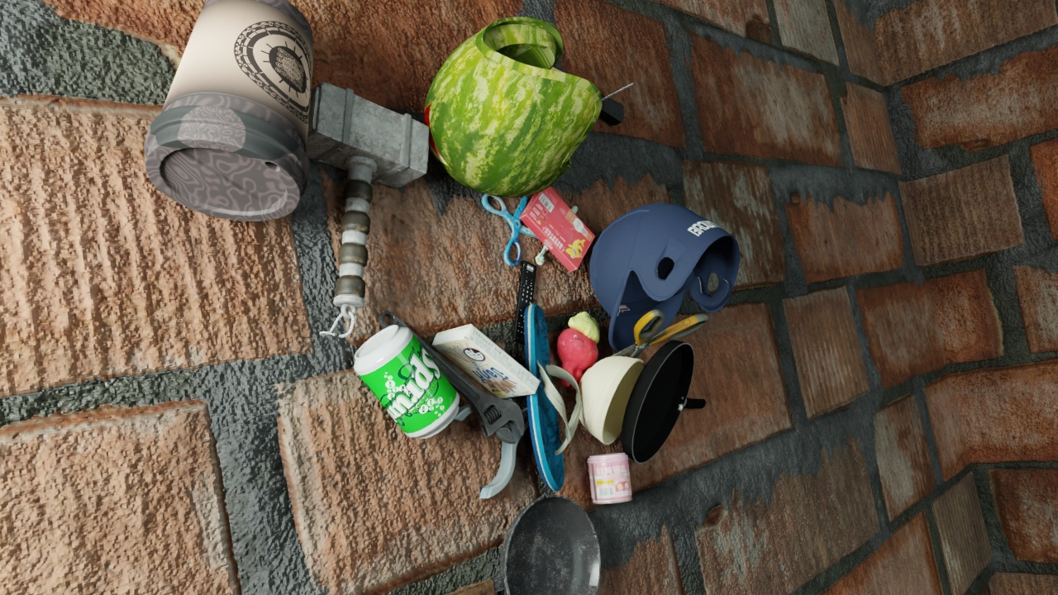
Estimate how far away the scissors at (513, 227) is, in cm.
124.3
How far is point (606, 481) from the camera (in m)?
1.22
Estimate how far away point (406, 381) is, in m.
0.95
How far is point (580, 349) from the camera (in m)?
1.25
